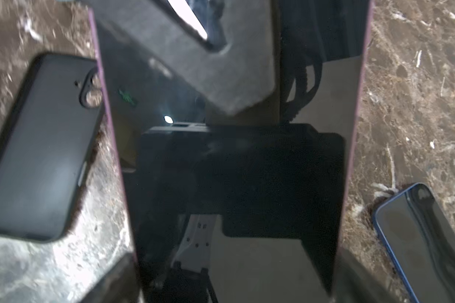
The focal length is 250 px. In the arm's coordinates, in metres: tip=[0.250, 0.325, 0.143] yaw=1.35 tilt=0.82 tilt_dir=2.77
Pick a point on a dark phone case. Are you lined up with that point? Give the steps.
Dark phone case: at (32, 177)
Going straight down, the gripper lands at: (233, 263)
Offset right in the picture ≈ -0.149 m
Offset up in the picture ≈ 0.046 m
Picture right, in the arm's axes = (cos(yaw), sin(yaw)) = (cos(1.35), sin(1.35)) = (0.219, 0.976)
Picture up, in the arm's axes = (-sin(yaw), cos(yaw)) = (-0.976, 0.219)
Move = offset right * picture right + offset up * picture up = -0.149 * (0.219, 0.976) + 0.046 * (-0.976, 0.219) = (-0.078, -0.135) m
Goal = tip + move = (0.250, 0.325) + (-0.078, -0.135) = (0.172, 0.190) m
Distance to move = sqrt((-0.078)^2 + (-0.135)^2) = 0.156 m
Lined up (within 0.02 m)? 0.156 >= 0.02, so no
